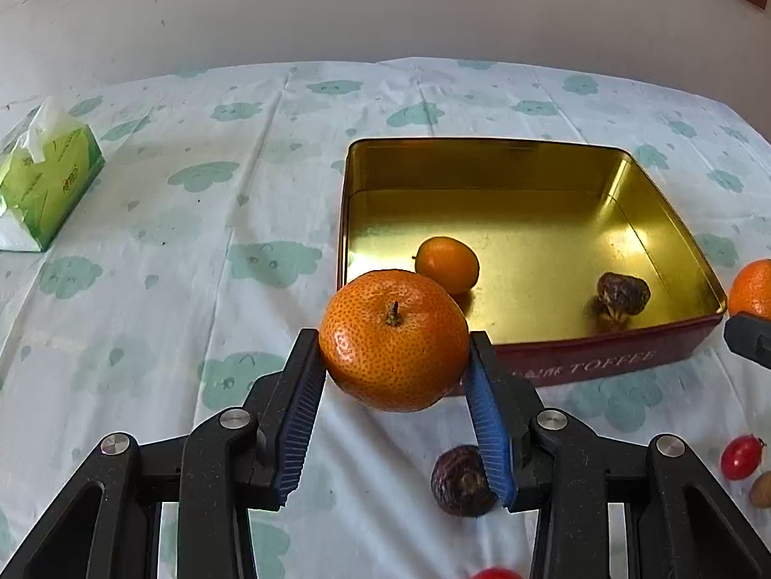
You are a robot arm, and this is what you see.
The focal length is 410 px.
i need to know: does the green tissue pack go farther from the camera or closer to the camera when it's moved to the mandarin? closer
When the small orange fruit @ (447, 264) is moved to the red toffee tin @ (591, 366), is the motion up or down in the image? down
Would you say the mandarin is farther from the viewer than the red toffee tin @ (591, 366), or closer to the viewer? closer
